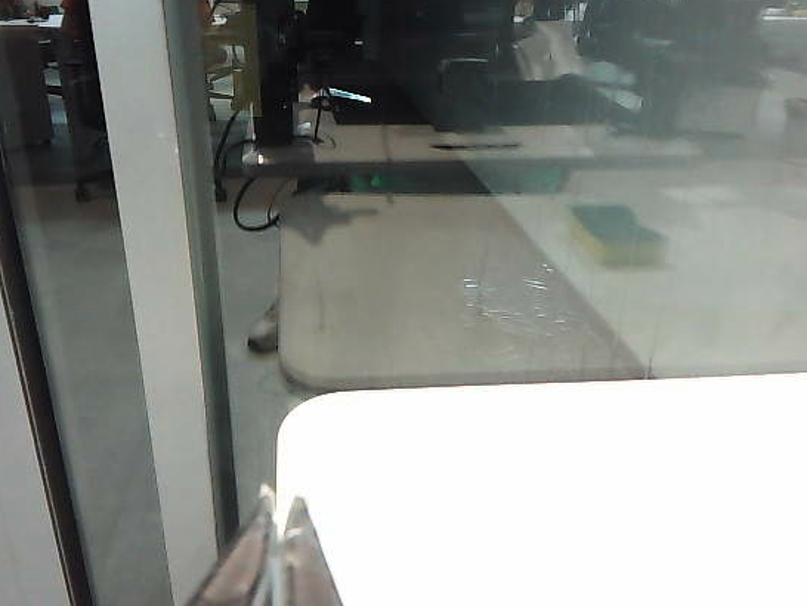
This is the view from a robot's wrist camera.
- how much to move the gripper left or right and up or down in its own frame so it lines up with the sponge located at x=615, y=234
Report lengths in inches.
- Right 7.5 in, then down 5.3 in
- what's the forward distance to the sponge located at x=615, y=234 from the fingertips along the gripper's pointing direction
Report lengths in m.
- 0.349 m
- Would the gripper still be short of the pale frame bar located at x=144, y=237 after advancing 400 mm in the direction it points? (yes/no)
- No
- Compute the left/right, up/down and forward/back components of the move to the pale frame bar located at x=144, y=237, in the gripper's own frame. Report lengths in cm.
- Left 10.0 cm, then down 8.5 cm, then forward 24.7 cm
